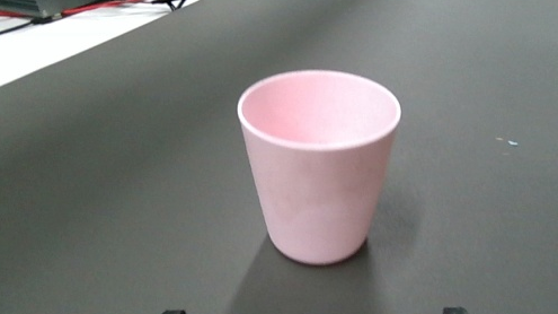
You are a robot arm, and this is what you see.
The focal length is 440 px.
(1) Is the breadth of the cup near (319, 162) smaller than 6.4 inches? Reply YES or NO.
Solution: YES.
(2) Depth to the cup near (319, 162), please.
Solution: 0.183 metres.
